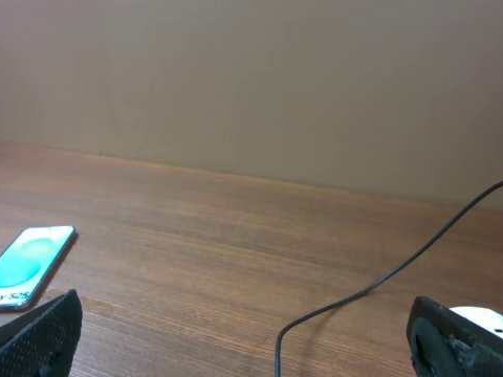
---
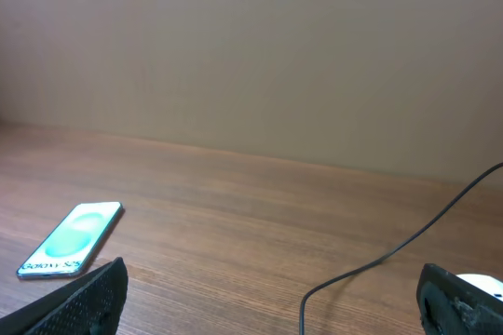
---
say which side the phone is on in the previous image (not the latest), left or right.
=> left
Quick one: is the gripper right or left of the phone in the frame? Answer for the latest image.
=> right
